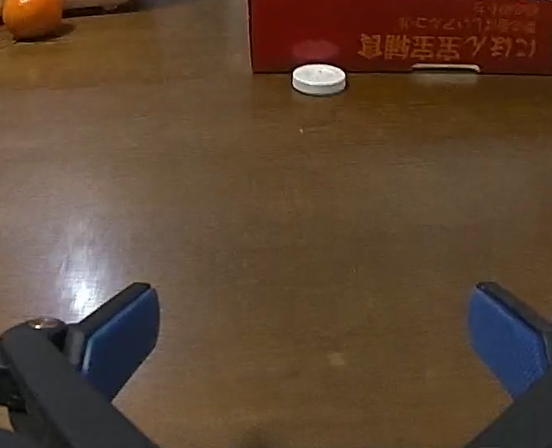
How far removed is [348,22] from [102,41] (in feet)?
0.828

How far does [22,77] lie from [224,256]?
0.310 metres

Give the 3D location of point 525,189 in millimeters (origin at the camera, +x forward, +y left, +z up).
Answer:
(329, -144, 18)

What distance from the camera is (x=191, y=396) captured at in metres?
0.219

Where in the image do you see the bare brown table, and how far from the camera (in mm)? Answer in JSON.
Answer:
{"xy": [319, 187], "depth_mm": 337}

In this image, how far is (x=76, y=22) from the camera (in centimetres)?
61.6

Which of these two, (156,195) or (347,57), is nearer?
(156,195)

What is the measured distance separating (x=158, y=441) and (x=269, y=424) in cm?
4.0

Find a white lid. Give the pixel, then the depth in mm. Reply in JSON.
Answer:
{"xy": [319, 78], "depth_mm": 441}

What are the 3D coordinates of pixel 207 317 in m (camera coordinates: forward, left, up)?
(0.253, 0.029, -0.040)

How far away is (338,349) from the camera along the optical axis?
237mm

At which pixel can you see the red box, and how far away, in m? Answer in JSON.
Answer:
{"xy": [432, 30], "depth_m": 0.450}

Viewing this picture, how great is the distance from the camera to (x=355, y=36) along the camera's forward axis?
455 millimetres

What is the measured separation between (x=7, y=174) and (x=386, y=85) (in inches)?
11.28

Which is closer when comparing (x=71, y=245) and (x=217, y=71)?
(x=71, y=245)

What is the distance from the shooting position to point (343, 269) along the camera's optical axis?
27.8cm

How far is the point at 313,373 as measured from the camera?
22.7 cm

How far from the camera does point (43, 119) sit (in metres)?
0.413

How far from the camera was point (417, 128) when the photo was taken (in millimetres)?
394

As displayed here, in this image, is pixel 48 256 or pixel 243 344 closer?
pixel 243 344
